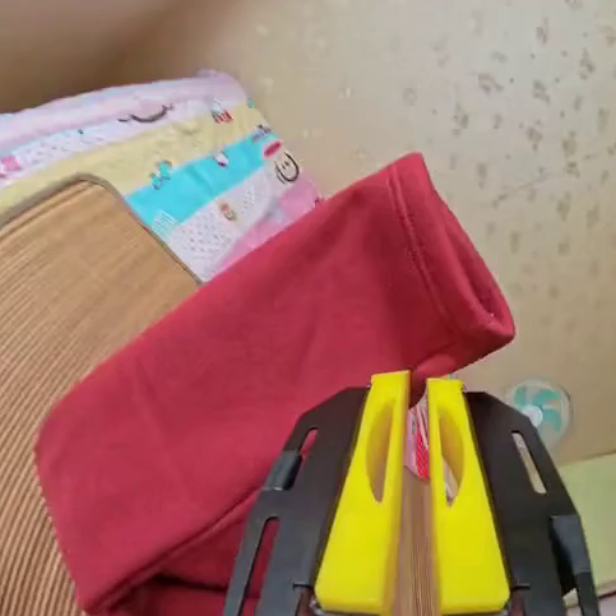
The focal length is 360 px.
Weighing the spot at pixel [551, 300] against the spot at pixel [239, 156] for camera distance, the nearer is the spot at pixel [239, 156].
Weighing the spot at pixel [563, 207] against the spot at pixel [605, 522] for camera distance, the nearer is the spot at pixel [563, 207].
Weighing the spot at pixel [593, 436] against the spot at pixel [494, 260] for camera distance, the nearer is the spot at pixel [494, 260].
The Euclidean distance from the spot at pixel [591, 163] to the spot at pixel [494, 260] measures 53 cm.
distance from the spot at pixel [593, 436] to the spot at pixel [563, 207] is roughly 154 cm
